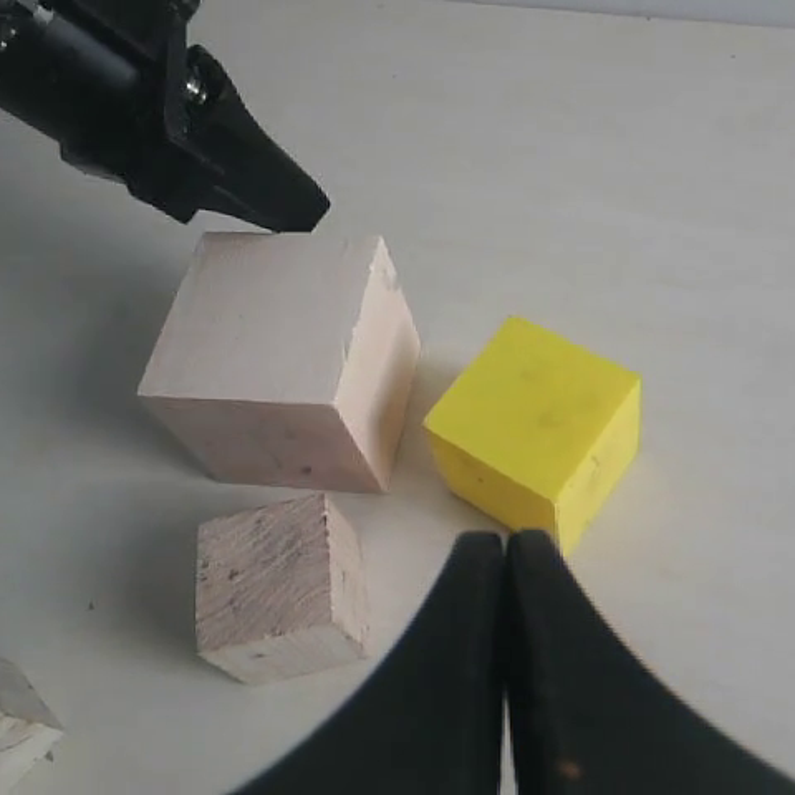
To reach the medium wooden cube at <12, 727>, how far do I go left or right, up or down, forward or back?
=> left by 17.2 centimetres, then down by 15.1 centimetres, then forward by 13.1 centimetres
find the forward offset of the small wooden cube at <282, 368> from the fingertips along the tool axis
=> about 18.2 centimetres
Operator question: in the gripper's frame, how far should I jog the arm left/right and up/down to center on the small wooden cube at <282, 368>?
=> left by 7.7 centimetres, then down by 3.3 centimetres
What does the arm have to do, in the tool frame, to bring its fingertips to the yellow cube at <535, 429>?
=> right by 1.6 centimetres, then down by 5.3 centimetres, then forward by 17.1 centimetres
